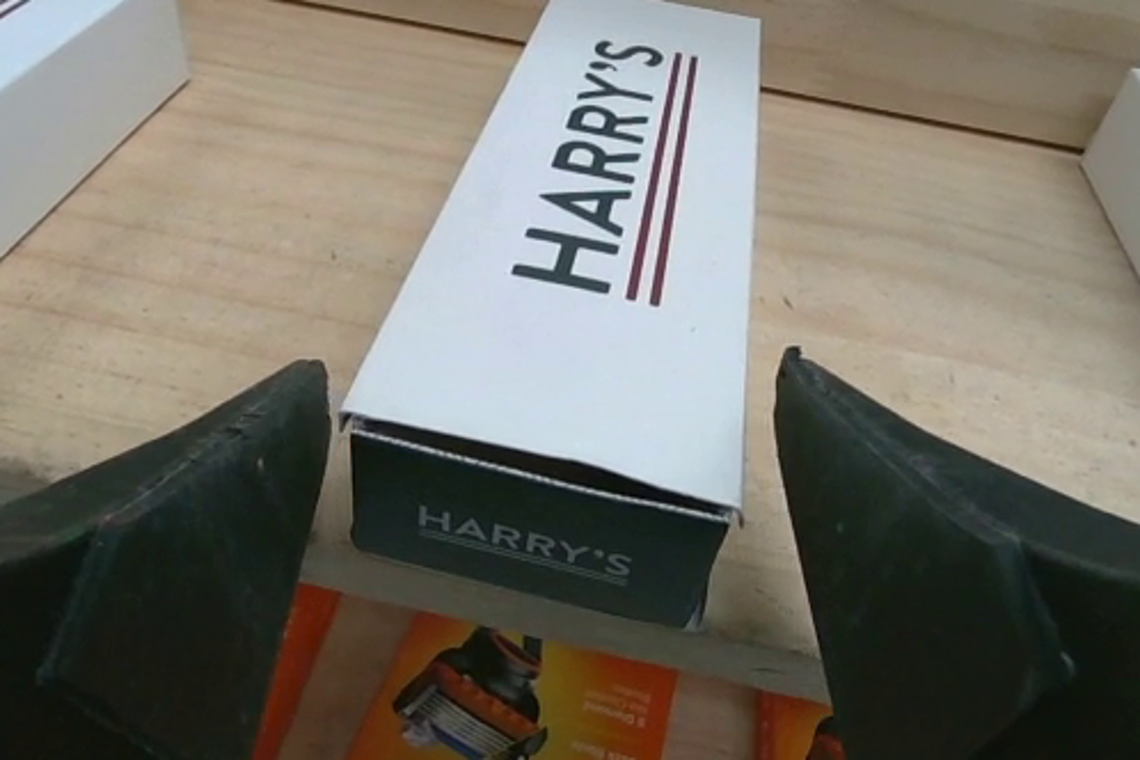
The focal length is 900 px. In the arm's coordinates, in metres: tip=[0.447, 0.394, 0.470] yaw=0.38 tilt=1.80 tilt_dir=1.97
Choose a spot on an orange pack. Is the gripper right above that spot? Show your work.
Orange pack: pixel (484, 715)
Where the gripper would land: (551, 382)
Offset right in the image ≈ -0.005 m
Offset up in the image ≈ 0.049 m (measured in the arm's xy plane; from this camera angle, the point appears below the landing spot)
Image right, in the arm's axes = (cos(yaw), sin(yaw)) = (cos(0.38), sin(0.38)) = (0.929, 0.371)
Image up, in the arm's axes = (-sin(yaw), cos(yaw)) = (-0.371, 0.929)
Move = offset right * image right + offset up * image up = -0.005 * (0.929, 0.371) + 0.049 * (-0.371, 0.929) = (-0.023, 0.044) m
New position = tip + move = (0.447, 0.394) + (-0.023, 0.044) = (0.424, 0.438) m
Length of the move = sqrt((-0.023)^2 + 0.044^2) = 0.050 m
Lined up (within 0.02 m)? 0.050 >= 0.02, so no
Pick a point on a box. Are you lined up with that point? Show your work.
Box: pixel (545, 410)
Where the gripper would land: (551, 382)
Offset right in the image ≈ -0.002 m
Offset up in the image ≈ -0.019 m
Image right, in the arm's axes = (cos(yaw), sin(yaw)) = (cos(0.38), sin(0.38)) = (0.929, 0.371)
Image up, in the arm's axes = (-sin(yaw), cos(yaw)) = (-0.371, 0.929)
Move = offset right * image right + offset up * image up = -0.002 * (0.929, 0.371) + (-0.019) * (-0.371, 0.929) = (0.005, -0.018) m
New position = tip + move = (0.447, 0.394) + (0.005, -0.018) = (0.452, 0.376) m
Length of the move = sqrt(0.005^2 + (-0.018)^2) = 0.019 m
Lined up (within 0.02 m)? 0.019 < 0.02, so yes
